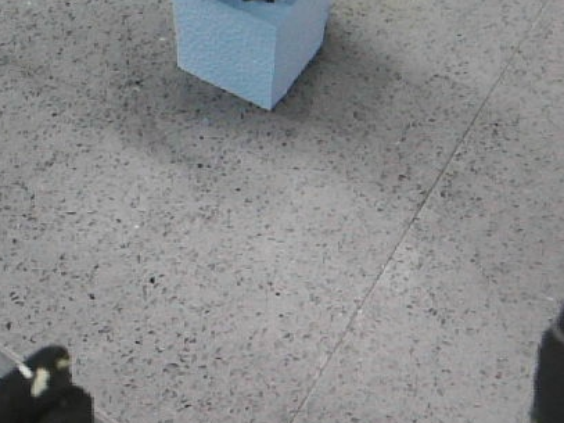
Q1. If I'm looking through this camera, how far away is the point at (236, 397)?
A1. Looks like 28.0 cm.

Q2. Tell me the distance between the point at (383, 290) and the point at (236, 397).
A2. Close to 8.2 cm.

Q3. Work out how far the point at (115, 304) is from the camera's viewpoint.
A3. About 29.9 cm from the camera.

